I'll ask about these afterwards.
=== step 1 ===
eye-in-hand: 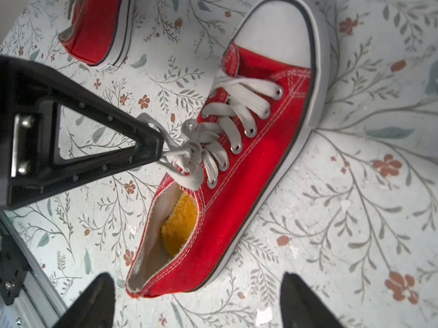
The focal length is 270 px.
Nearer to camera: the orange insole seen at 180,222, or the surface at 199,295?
the orange insole seen at 180,222

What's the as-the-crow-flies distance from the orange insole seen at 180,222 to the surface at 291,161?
about 10.2 cm

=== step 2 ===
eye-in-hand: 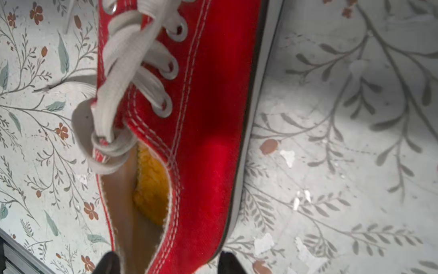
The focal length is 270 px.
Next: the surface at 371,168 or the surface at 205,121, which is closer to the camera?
the surface at 205,121

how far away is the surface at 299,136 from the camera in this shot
about 15.4 cm

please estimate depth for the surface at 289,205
about 16.8 cm

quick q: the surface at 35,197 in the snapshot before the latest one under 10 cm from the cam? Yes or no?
no

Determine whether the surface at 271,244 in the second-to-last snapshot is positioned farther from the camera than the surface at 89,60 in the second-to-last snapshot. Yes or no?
no

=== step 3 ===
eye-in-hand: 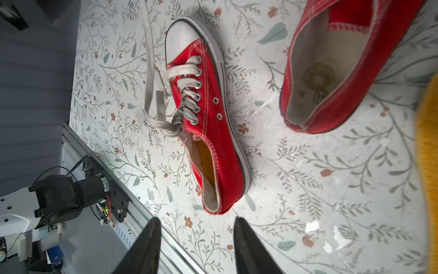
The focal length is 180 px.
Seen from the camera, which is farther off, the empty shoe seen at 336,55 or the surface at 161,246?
the empty shoe seen at 336,55

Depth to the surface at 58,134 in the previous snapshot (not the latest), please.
about 22.5 cm

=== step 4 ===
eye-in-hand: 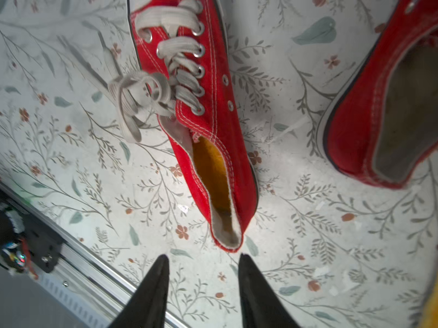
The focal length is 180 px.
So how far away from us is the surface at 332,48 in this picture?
about 16.5 cm

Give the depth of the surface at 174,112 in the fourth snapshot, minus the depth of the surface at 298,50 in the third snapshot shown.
-2.2 cm

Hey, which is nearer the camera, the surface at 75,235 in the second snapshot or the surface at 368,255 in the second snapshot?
the surface at 368,255 in the second snapshot

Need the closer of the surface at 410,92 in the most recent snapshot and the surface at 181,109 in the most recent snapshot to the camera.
the surface at 181,109 in the most recent snapshot

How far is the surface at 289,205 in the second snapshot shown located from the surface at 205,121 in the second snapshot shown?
about 7.8 cm

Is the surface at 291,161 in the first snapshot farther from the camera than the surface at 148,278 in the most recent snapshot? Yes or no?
yes

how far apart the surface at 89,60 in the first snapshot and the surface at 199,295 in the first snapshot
about 27.0 cm

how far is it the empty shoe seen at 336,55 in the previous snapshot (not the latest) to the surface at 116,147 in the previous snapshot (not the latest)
about 43.5 cm

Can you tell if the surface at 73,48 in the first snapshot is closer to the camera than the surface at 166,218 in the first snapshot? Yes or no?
no

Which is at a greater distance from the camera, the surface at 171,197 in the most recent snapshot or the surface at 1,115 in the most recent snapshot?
the surface at 1,115 in the most recent snapshot

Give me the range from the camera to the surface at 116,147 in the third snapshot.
about 40.2 cm

